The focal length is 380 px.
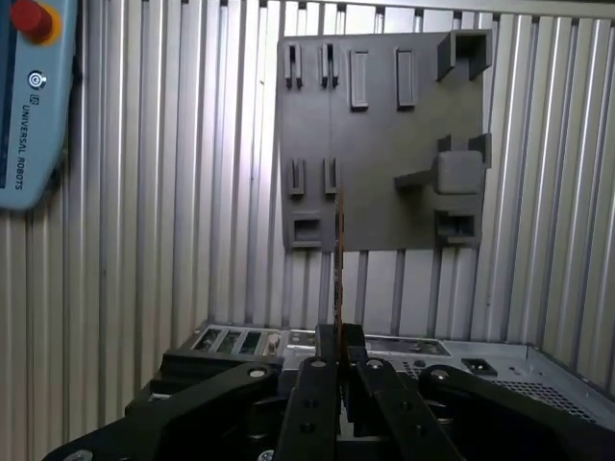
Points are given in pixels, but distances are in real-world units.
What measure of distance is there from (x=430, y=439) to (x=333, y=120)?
34.4 cm

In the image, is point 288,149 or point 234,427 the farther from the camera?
point 288,149

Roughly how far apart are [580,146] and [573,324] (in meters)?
0.188

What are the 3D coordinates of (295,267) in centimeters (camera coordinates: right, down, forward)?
(-1.3, 3.5, 40.2)

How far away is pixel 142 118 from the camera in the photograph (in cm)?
39.0

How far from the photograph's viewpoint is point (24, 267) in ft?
1.318

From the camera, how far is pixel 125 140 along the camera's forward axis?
38.9cm

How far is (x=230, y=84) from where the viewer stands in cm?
38.5

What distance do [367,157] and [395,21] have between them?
0.140m

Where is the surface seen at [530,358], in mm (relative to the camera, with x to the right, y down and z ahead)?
(229, 127, 386)

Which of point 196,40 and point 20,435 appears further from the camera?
point 20,435

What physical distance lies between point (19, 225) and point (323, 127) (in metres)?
0.336

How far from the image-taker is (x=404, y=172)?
1.266 feet

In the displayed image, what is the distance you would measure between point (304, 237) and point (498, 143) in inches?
8.80

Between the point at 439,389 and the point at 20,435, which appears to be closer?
the point at 439,389

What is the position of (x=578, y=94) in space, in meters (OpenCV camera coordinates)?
(0.277, -0.144, 0.386)

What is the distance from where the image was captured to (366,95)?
1.240ft

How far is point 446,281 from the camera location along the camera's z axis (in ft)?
1.319

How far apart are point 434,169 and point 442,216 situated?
0.129 meters

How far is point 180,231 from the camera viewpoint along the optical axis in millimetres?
399

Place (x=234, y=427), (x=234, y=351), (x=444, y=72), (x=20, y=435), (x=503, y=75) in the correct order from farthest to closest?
(x=20, y=435)
(x=503, y=75)
(x=444, y=72)
(x=234, y=351)
(x=234, y=427)

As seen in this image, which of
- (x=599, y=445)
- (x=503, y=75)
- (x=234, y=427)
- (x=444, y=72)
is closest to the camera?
(x=599, y=445)

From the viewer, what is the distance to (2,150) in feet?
1.159
